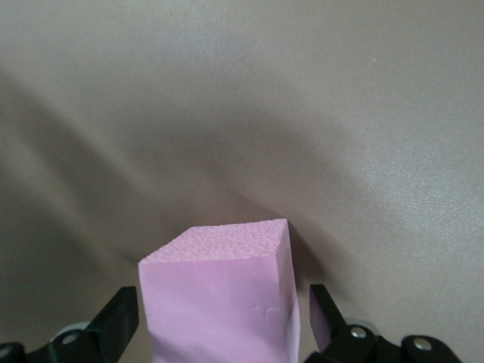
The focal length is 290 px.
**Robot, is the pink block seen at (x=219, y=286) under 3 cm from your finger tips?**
No

